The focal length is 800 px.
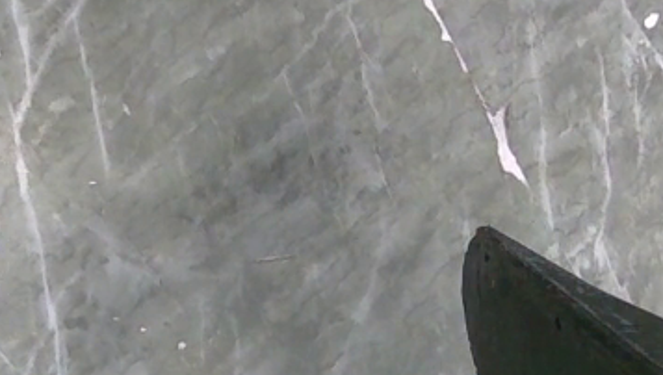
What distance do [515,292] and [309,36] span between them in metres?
0.202

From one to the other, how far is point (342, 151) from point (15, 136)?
12.2 cm

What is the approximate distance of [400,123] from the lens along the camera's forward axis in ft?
1.042

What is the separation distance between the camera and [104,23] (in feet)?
0.942

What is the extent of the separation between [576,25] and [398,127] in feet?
0.291

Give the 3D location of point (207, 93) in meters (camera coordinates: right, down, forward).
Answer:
(-0.047, -0.035, 0.297)

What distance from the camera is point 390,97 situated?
1.038 feet

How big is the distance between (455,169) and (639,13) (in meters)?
0.106

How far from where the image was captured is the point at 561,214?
33.6 centimetres

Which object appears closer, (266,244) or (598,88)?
(266,244)

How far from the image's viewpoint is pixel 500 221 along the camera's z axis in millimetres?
329

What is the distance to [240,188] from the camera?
30.1 cm

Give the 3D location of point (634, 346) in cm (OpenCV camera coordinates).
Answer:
(3.3, 1.8, 9.3)

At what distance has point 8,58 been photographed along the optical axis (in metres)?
0.278

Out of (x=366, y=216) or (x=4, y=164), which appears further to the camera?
(x=366, y=216)

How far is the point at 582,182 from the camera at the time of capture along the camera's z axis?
338mm

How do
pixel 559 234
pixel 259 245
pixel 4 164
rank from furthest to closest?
pixel 559 234 → pixel 259 245 → pixel 4 164

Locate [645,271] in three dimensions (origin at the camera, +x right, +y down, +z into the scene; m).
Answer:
(0.129, 0.034, 0.346)

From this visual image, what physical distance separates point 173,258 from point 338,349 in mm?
73

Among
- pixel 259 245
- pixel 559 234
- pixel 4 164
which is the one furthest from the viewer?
pixel 559 234

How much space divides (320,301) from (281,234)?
30mm

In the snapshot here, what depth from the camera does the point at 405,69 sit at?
1.043 ft

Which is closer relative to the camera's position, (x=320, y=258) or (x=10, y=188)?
(x=10, y=188)
